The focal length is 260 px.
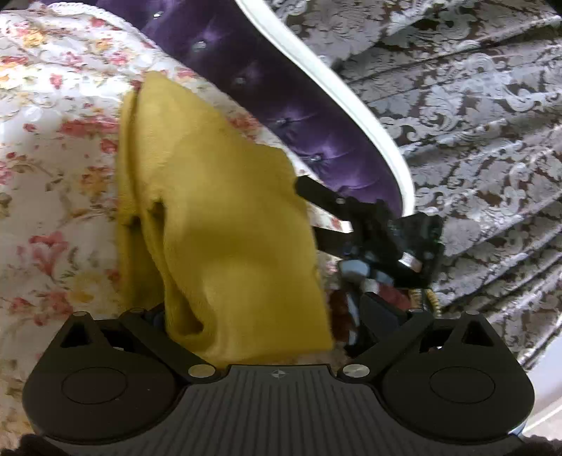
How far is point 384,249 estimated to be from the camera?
8.88 inches

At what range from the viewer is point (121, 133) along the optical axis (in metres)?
0.159

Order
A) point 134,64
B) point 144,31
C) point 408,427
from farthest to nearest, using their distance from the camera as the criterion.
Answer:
point 144,31, point 134,64, point 408,427

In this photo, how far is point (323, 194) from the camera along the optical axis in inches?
8.01

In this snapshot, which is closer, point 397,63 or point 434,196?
point 397,63

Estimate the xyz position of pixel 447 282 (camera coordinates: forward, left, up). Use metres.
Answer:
(0.754, -0.590, -0.168)

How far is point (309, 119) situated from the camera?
41.1cm

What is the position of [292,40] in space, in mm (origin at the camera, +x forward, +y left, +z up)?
(347, -26, 321)

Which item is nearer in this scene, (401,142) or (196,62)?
(196,62)

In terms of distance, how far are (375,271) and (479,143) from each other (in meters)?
0.518

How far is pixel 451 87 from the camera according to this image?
0.360 m

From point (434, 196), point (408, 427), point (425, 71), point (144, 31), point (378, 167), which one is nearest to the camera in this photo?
point (408, 427)

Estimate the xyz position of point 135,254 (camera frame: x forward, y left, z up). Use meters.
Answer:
(0.132, 0.080, -0.011)

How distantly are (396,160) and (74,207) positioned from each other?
0.569 meters

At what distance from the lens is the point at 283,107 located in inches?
15.47

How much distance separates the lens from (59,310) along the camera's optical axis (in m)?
0.086

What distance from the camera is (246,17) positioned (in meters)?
0.302

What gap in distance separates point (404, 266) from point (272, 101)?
316 mm

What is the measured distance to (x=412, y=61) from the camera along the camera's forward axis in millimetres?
360

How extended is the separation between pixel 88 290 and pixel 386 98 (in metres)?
0.535

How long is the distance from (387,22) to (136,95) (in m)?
0.415

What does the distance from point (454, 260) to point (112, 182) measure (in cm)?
92.7

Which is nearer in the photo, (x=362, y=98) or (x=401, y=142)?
(x=362, y=98)
